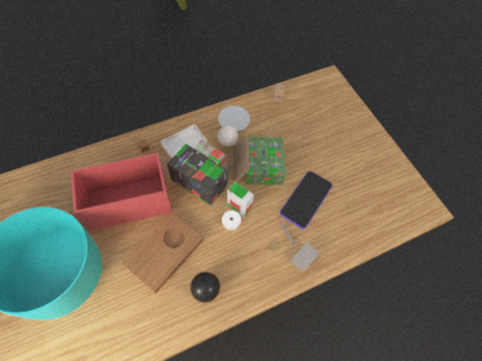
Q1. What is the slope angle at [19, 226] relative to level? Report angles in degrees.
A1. approximately 89 deg

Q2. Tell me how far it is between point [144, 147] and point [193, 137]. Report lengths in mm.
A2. approximately 141 mm

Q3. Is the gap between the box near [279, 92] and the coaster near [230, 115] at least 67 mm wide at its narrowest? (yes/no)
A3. yes

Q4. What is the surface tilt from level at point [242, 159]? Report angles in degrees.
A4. approximately 65 deg

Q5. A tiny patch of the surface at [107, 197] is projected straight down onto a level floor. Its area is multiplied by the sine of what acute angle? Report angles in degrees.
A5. approximately 90 deg

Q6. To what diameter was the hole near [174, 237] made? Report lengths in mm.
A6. approximately 51 mm

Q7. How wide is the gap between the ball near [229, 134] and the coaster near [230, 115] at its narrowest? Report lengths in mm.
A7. approximately 16 mm

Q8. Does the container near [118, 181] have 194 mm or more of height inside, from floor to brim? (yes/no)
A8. no

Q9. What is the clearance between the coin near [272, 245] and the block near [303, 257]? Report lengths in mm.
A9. approximately 41 mm

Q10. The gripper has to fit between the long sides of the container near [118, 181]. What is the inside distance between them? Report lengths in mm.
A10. approximately 99 mm

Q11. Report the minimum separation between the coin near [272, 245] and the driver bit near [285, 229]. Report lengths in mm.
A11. approximately 29 mm

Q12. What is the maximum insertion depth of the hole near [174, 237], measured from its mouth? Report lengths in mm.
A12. approximately 10 mm

